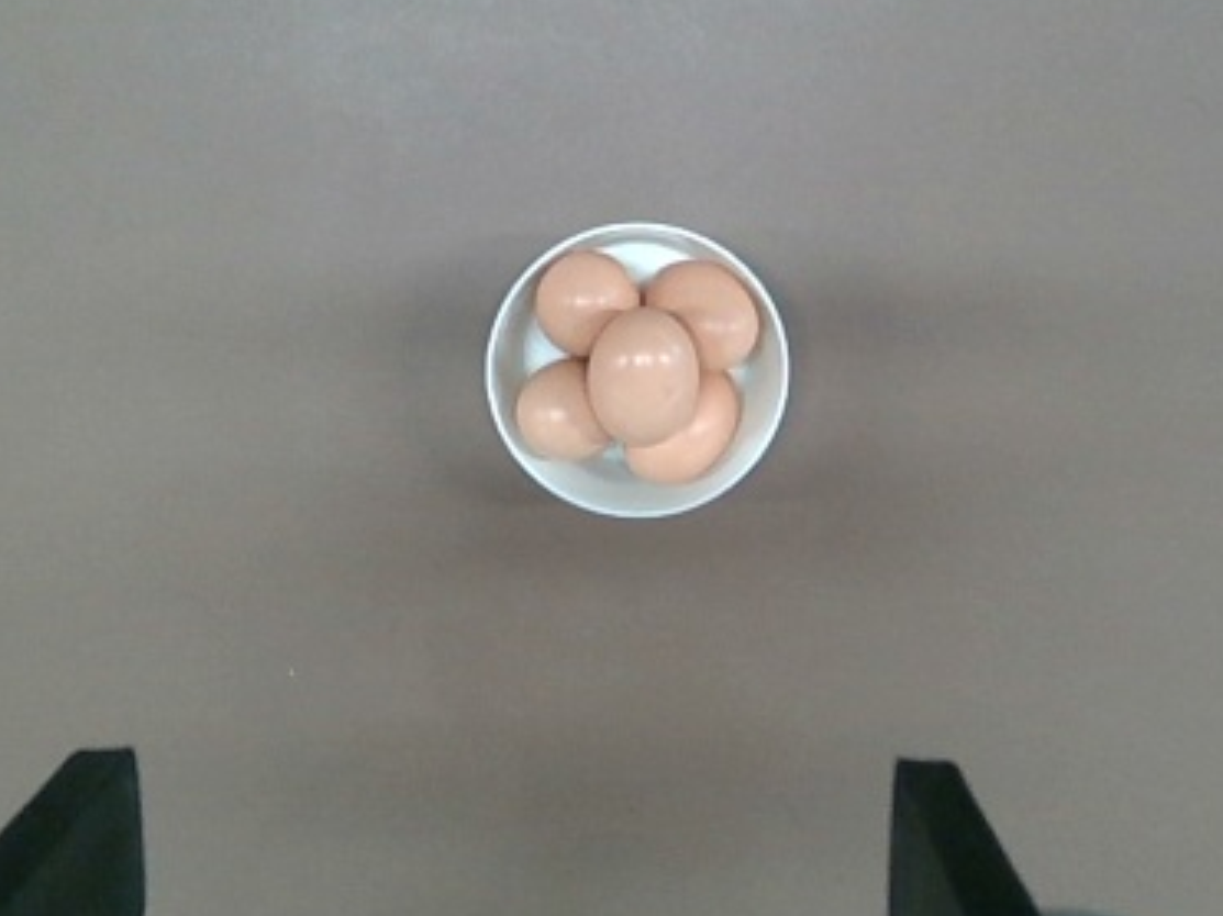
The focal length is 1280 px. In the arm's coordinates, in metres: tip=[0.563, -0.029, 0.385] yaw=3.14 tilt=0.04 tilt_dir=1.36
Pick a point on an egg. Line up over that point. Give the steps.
Egg: at (644, 364)
Spot straight below the gripper: (581, 342)
Gap right in the image ~ 0.024 m
Gap up in the image ~ -0.005 m
Image right, in the arm's axes = (cos(yaw), sin(yaw)) = (cos(3.14), sin(3.14)) = (-1.000, 0.002)
Image up, in the arm's axes = (-sin(yaw), cos(yaw)) = (-0.002, -1.000)
Move = gap right * image right + gap up * image up = 0.024 * (-1.000, 0.002) + (-0.005) * (-0.002, -1.000) = (-0.024, 0.005) m
Target = tip + move = (0.563, -0.029) + (-0.024, 0.005) = (0.539, -0.024) m
Distance to move = sqrt((-0.024)**2 + 0.005**2) = 0.025 m
Lined up before the move (within 0.02 m)? 0.025 >= 0.02, so no
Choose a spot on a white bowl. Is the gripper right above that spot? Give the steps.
White bowl: at (598, 482)
Spot straight below the gripper: (581, 342)
Gap right in the image ~ 0.006 m
Gap up in the image ~ -0.060 m
Image right, in the arm's axes = (cos(yaw), sin(yaw)) = (cos(3.14), sin(3.14)) = (-1.000, 0.002)
Image up, in the arm's axes = (-sin(yaw), cos(yaw)) = (-0.002, -1.000)
Move = gap right * image right + gap up * image up = 0.006 * (-1.000, 0.002) + (-0.060) * (-0.002, -1.000) = (-0.006, 0.060) m
Target = tip + move = (0.563, -0.029) + (-0.006, 0.060) = (0.557, 0.031) m
Distance to move = sqrt((-0.006)**2 + 0.060**2) = 0.060 m
Lined up (within 0.02 m)? 0.060 >= 0.02, so no
